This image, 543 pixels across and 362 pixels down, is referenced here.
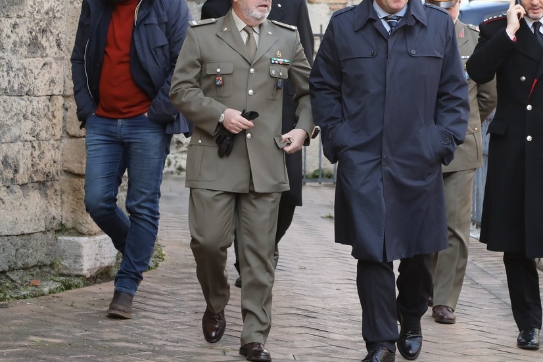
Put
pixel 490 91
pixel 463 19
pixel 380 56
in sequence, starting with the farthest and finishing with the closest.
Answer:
pixel 463 19, pixel 490 91, pixel 380 56

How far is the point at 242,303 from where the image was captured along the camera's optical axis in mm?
10512

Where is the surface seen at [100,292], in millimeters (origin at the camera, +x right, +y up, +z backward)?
(-1005, -659, -13124)

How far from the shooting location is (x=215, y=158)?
415 inches

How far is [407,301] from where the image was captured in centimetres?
1071

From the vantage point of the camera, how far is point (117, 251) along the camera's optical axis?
46.5 ft

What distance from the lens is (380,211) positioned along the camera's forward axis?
1000 cm

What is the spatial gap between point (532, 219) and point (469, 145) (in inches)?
57.4

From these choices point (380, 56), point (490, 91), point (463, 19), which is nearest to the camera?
point (380, 56)

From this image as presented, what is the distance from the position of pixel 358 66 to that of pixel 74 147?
3.74 m

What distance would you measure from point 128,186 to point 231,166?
2072mm

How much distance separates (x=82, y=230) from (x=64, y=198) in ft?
0.73

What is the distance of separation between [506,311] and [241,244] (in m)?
2.91

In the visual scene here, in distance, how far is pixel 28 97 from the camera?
12.9 m

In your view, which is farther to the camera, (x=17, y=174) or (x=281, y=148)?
(x=17, y=174)

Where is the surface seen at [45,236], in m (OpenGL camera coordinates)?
(-1.35, -0.33, -13.26)

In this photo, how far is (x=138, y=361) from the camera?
1019 centimetres

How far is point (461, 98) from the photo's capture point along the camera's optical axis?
10.2 metres

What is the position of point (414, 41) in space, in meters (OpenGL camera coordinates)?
(0.65, 0.64, -10.12)

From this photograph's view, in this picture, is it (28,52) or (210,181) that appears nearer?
(210,181)

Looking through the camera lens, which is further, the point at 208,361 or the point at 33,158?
the point at 33,158

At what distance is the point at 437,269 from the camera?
490 inches

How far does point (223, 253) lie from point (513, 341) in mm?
1853
